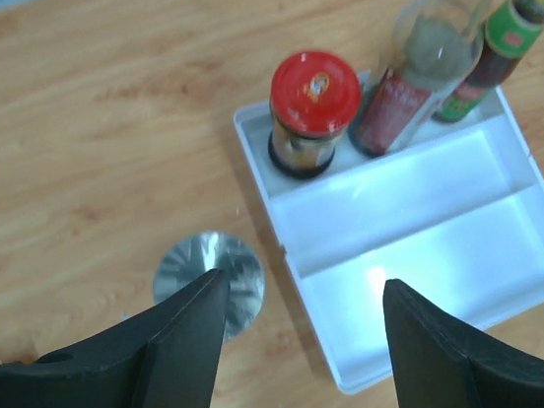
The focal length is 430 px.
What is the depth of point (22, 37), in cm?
43.5
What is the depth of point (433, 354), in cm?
8.9
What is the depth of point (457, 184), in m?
0.453
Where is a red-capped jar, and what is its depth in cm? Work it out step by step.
Location: (317, 92)
Edges: (272, 114), (354, 116)
Span in pixels = sqrt((354 - 272)^2 + (116 - 114)^2) = 82 px
Actual span ≈ 6.0 cm
Distance from the camera = focal length * actual span / span in pixels = 430 * 6.0 / 82 = 31.5 cm
